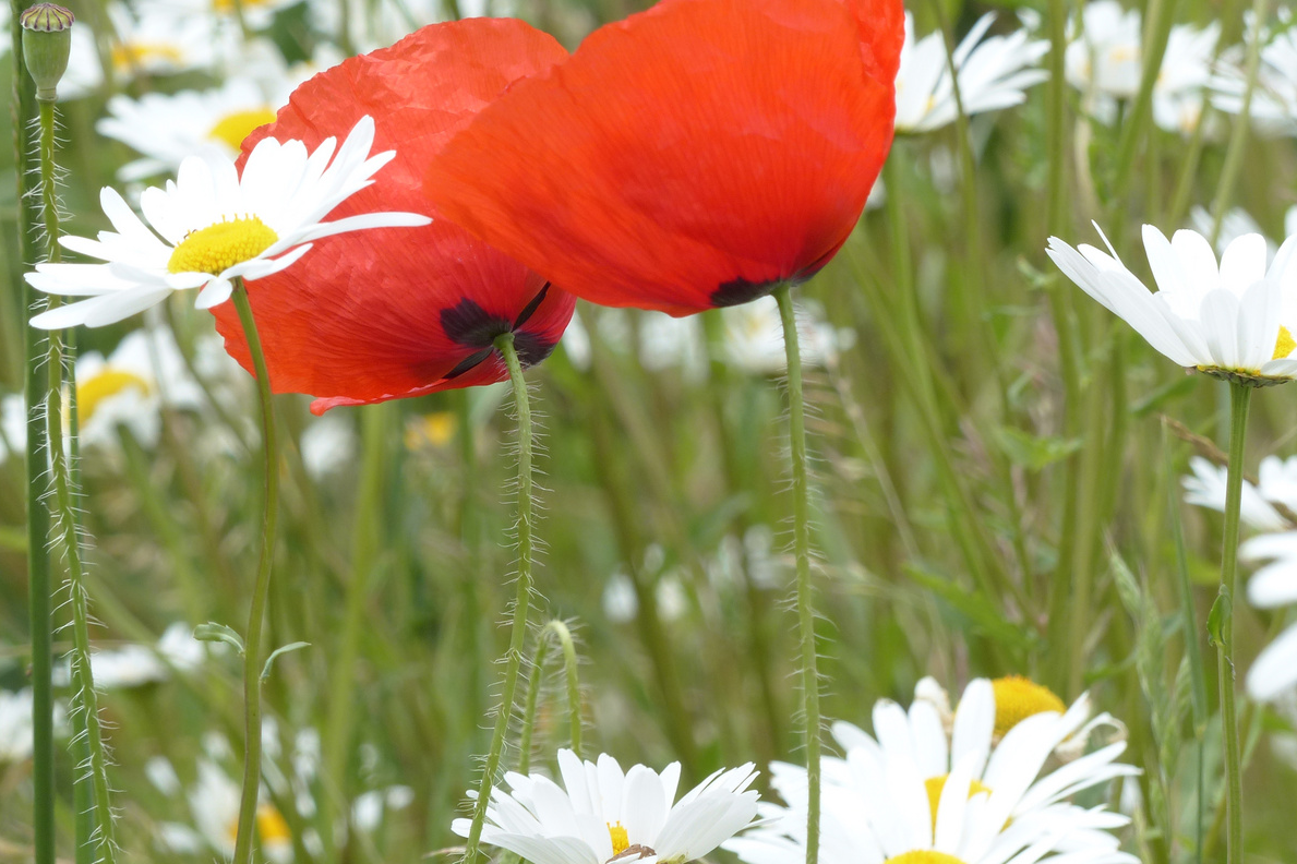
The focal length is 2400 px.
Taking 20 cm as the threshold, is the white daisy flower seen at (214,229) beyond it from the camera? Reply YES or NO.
YES
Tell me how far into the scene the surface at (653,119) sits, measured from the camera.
around 32.5 cm
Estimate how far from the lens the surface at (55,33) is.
around 32.9 cm
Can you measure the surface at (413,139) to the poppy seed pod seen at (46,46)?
around 5.5 cm
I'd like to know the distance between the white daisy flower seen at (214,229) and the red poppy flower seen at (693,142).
around 6.9 cm
